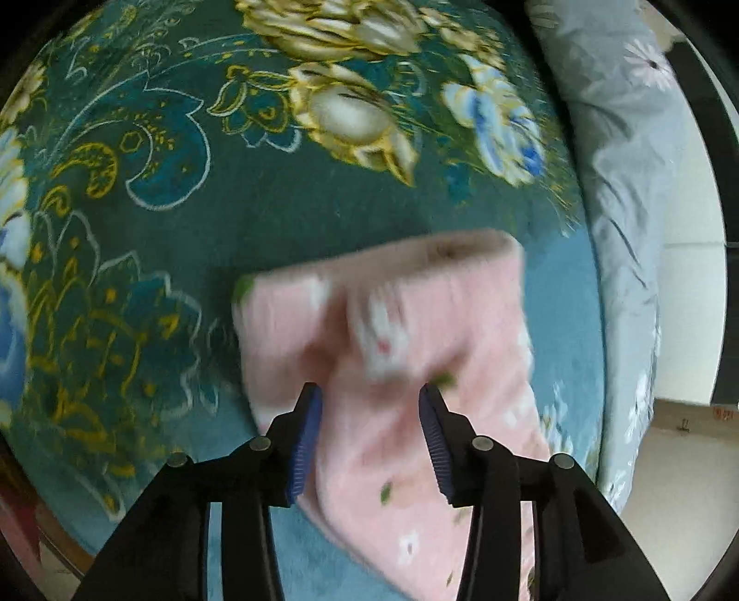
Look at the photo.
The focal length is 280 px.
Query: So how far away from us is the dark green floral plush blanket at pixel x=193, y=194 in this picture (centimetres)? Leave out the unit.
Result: 11.6
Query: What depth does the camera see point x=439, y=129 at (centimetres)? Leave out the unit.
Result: 18.9
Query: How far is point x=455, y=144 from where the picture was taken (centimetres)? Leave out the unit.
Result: 19.7
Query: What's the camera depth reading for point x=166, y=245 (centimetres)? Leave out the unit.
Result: 11.2
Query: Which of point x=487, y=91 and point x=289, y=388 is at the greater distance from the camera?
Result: point x=487, y=91
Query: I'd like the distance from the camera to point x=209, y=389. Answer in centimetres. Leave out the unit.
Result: 12.6
